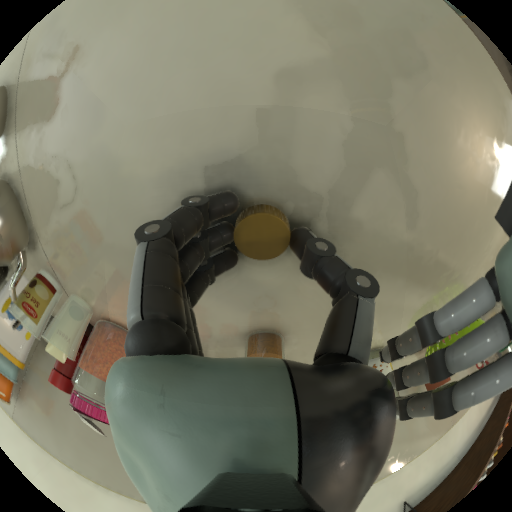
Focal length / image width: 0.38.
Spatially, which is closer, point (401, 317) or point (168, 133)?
point (168, 133)

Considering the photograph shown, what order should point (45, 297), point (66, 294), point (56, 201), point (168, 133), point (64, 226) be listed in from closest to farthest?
1. point (168, 133)
2. point (56, 201)
3. point (64, 226)
4. point (45, 297)
5. point (66, 294)

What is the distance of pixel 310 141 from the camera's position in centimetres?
9.9

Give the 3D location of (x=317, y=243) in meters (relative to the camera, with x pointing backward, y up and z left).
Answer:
(-0.112, 0.008, -0.037)

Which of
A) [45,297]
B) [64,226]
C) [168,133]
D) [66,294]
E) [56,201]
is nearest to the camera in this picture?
[168,133]

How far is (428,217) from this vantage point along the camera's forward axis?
122 millimetres

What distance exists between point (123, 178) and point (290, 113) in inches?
4.89

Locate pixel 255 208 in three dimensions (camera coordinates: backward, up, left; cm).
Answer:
(-12.2, 3.1, 0.0)

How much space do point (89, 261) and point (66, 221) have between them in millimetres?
57

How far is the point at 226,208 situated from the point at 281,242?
4.4 centimetres

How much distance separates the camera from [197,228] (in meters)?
0.10

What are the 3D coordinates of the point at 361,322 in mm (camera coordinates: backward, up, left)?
(-68, -27, -44)

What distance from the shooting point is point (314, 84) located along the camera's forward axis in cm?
7.5

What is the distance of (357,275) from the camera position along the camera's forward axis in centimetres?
9.2

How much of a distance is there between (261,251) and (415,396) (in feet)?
0.49

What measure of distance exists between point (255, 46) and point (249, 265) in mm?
161

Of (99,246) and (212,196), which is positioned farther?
(99,246)

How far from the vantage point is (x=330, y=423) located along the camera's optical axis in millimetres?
23

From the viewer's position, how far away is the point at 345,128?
3.56 inches

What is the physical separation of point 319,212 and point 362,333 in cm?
9.0

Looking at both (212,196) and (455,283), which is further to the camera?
(455,283)

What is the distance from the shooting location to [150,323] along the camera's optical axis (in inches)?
1.63

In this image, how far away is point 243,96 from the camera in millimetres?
83
